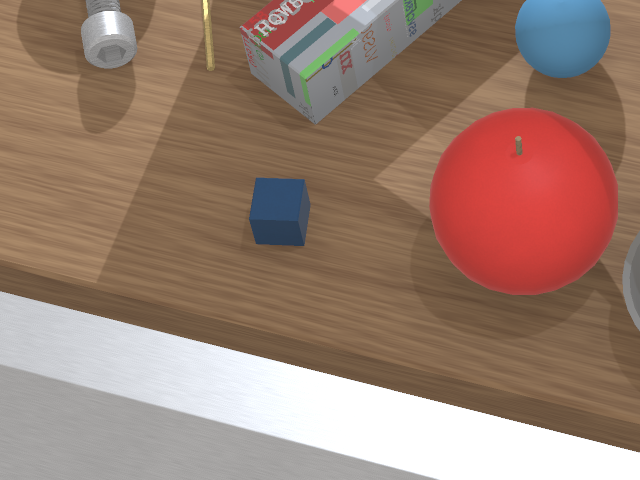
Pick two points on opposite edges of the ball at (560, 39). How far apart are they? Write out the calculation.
True size ≈ 4.1 cm
Edges: (516, 39), (609, 39)
Size in the image = 609 − 516 = 93 px
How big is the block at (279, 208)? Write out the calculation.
True size ≈ 2.9 cm
Edges: (278, 244), (281, 178)
Size in the image = √((281 − 278)² + (244 − 178)²) = 66 px
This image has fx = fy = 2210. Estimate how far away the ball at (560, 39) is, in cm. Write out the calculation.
Distance from the camera = focal length × true size ÷ size in the image = 2210 × 4.1 ÷ 93 = 97.4 cm
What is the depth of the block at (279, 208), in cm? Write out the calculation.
Distance from the camera = focal length × true size ÷ size in the image = 2210 × 2.9 ÷ 66 = 97.1 cm
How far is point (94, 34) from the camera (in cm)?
102.5
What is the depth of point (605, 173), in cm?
91.1
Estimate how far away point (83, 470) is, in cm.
163.7
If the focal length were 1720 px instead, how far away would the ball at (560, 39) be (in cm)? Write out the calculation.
Distance from the camera = focal length × true size ÷ size in the image = 1720 × 4.1 ÷ 93 = 75.8 cm
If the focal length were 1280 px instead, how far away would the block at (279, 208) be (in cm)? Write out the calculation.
Distance from the camera = focal length × true size ÷ size in the image = 1280 × 2.9 ÷ 66 = 56.2 cm
